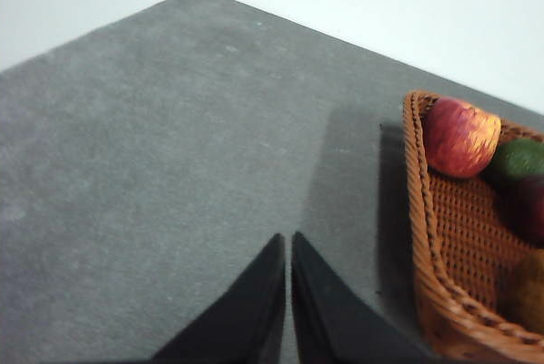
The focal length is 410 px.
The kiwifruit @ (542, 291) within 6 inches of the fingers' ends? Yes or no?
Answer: no
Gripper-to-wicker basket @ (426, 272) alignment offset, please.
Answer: right 2.8 inches / down 2.6 inches
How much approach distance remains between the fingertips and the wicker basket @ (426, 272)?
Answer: 2.9 inches
